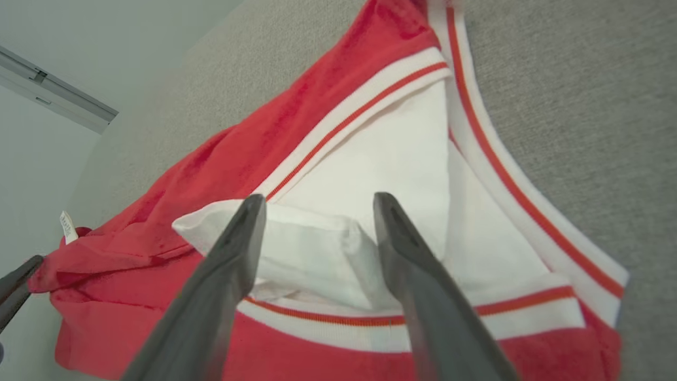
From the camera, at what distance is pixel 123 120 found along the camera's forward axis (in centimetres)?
47.4

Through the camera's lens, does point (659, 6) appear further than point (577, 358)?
Yes

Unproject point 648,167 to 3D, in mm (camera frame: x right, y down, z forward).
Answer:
(99, -7, 108)

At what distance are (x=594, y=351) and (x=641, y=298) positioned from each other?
0.02m

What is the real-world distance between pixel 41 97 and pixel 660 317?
1270 millimetres

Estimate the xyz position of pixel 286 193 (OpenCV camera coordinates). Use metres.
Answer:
(-0.029, 0.002, 0.173)

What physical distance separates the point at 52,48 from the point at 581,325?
4.027 feet

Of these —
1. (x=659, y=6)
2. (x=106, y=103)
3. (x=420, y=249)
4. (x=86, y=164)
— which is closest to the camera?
(x=420, y=249)

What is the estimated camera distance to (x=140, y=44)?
83.1cm

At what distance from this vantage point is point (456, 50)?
0.15 m

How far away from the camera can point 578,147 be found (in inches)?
4.76

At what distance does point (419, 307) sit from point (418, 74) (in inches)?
3.87

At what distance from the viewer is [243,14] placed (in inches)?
13.98

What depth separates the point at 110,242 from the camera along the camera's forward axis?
25.8 centimetres

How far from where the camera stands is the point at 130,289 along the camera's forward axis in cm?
25.2

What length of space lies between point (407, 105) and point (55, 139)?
110.7cm

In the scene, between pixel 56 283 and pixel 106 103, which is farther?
pixel 106 103

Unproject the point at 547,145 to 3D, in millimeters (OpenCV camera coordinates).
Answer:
(78, -17, 126)

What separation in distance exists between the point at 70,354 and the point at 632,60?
1.466ft

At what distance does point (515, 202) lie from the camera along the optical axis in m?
0.12

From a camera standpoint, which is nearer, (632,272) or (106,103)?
(632,272)

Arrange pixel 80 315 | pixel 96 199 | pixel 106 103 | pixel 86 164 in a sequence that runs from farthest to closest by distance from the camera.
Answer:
pixel 106 103 > pixel 86 164 > pixel 96 199 > pixel 80 315

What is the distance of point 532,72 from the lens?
0.451ft
